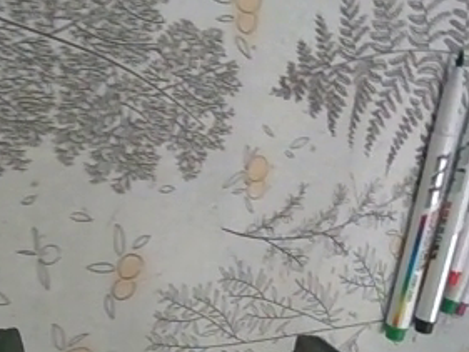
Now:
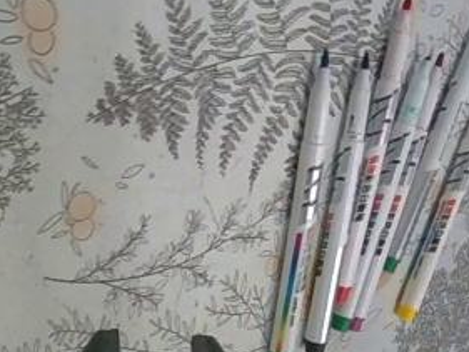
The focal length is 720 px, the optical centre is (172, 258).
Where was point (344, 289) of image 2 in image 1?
[455, 274]
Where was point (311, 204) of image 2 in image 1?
[436, 189]
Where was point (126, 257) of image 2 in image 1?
[285, 219]
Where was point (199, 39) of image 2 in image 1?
[362, 32]
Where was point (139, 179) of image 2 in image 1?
[303, 150]
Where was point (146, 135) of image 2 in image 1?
[313, 112]
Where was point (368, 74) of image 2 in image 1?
out of view
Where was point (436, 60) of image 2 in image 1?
out of view
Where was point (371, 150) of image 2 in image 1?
out of view
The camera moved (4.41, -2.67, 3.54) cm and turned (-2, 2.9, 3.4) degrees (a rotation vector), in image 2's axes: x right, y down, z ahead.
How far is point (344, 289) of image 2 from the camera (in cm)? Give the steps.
In image 1: (455, 274)
Lens distortion: small
With the camera's turn undone = (455, 274) rotated by (2, -2.9, -3.4) degrees = (413, 233)
Shift in x = 413 - 344 = 69 px
Pixels from centre = 413 - 172 = 241 px
Depth = (focal length * move right - pixels from centre * move ahead) / shift = (720 * 4.41 - 241 * 3.54) / 69 = (3175.2 - 853.14) / 69 = 2322.06 / 69 = 33.7 cm
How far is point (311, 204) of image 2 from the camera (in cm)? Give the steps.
In image 1: (436, 189)
Lens distortion: small
With the camera's turn undone = (436, 189) rotated by (2, -2.9, -3.4) degrees = (391, 151)
Shift in x = 391 - 311 = 80 px
Pixels from centre = 391 - 172 = 219 px
Depth = (focal length * move right - pixels from centre * move ahead) / shift = (720 * 4.41 - 219 * 3.54) / 80 = (3175.2 - 775.26) / 80 = 2399.94 / 80 = 30.0 cm
